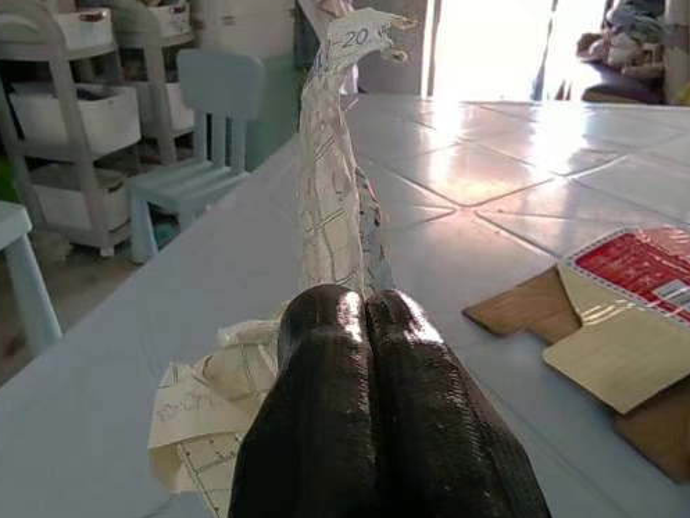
Prompt: distance from camera to the spot at pixel column 24, row 275?
Response: 1103 millimetres

Prompt: Need the closer of the spot at pixel column 125, row 486 and the spot at pixel column 586, row 232 to the camera.
Response: The spot at pixel column 125, row 486

Prompt: Report the depth value at the spot at pixel column 202, row 378.
Response: 133 millimetres

Prompt: What is the range offset of the spot at pixel column 611, row 254 behind the spot at pixel column 463, row 395?
Response: 236 millimetres

Prompt: distance the spot at pixel column 557, row 317 and the spot at pixel column 125, row 486
Response: 203 millimetres

Prompt: Estimate the real-world distance between the spot at pixel column 24, row 275 and the spot at pixel column 611, row 254.
Response: 1125 millimetres

Prompt: Range to the spot at pixel column 557, row 317?
Response: 274 millimetres

Prompt: The spot at pixel column 463, row 395 and the spot at pixel column 202, row 378: distance?
Response: 82 millimetres

